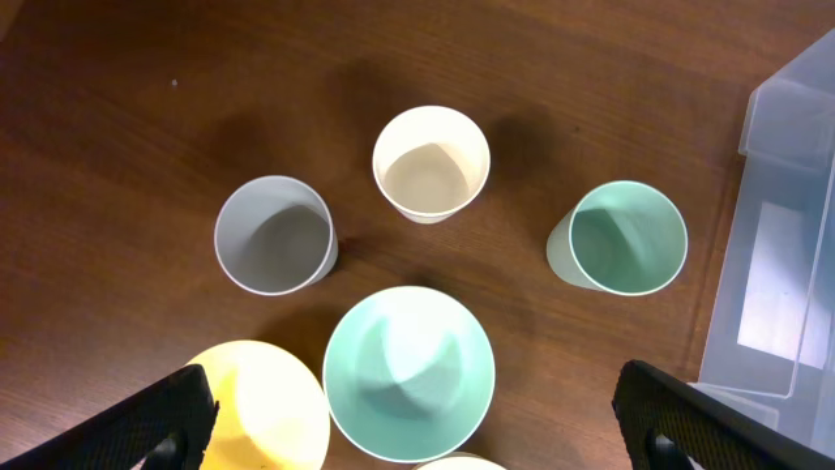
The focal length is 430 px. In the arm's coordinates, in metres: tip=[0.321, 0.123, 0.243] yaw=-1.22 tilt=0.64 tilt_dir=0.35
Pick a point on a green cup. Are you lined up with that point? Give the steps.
Green cup: at (616, 250)
Where the gripper would land if lowered straight down: (415, 334)
Gap right in the image ~ 0.165 m
Gap up in the image ~ 0.069 m
Image right, in the arm's axes = (cos(yaw), sin(yaw)) = (cos(-1.22), sin(-1.22)) = (0.344, -0.939)
Image up, in the arm's axes = (-sin(yaw), cos(yaw)) = (0.939, 0.344)
Move = gap right * image right + gap up * image up = 0.165 * (0.344, -0.939) + 0.069 * (0.939, 0.344) = (0.122, -0.131) m
Target = tip + move = (0.321, 0.123) + (0.122, -0.131) = (0.443, -0.008) m
Length of the move = sqrt(0.122**2 + (-0.131)**2) = 0.179 m
Lined up (within 0.02 m)? 0.179 >= 0.02, so no
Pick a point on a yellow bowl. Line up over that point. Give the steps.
Yellow bowl: at (270, 435)
Where the gripper would land if lowered straight down: (415, 334)
Gap right in the image ~ -0.113 m
Gap up in the image ~ -0.080 m
Image right, in the arm's axes = (cos(yaw), sin(yaw)) = (cos(-1.22), sin(-1.22)) = (0.344, -0.939)
Image up, in the arm's axes = (-sin(yaw), cos(yaw)) = (0.939, 0.344)
Move = gap right * image right + gap up * image up = -0.113 * (0.344, -0.939) + (-0.080) * (0.939, 0.344) = (-0.114, 0.079) m
Target = tip + move = (0.321, 0.123) + (-0.114, 0.079) = (0.207, 0.202) m
Length of the move = sqrt((-0.114)**2 + 0.079**2) = 0.139 m
Lined up to begin with (within 0.02 m)? 0.139 >= 0.02, so no
